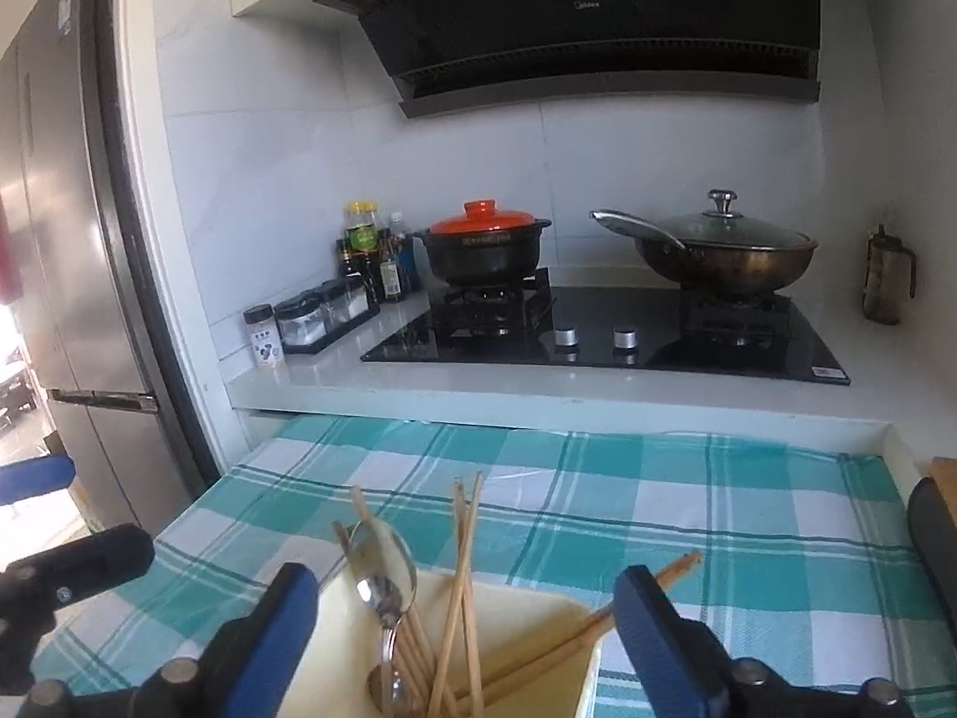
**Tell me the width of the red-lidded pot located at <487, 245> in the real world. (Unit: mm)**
approx. 198 mm

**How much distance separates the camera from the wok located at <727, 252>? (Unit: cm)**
approx. 59.1 cm

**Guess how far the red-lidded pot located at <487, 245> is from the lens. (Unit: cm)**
approx. 79.0 cm

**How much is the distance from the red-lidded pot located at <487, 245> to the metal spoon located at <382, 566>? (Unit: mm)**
approx. 656 mm

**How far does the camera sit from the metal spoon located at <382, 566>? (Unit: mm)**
approx. 263 mm

